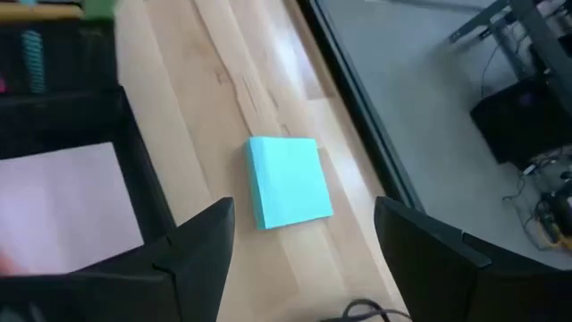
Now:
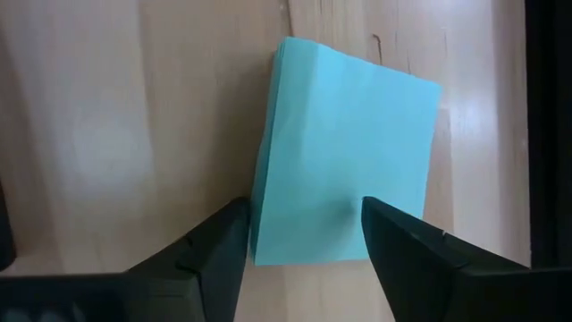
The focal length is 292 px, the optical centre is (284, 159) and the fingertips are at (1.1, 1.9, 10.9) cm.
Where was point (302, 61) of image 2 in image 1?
[259, 146]
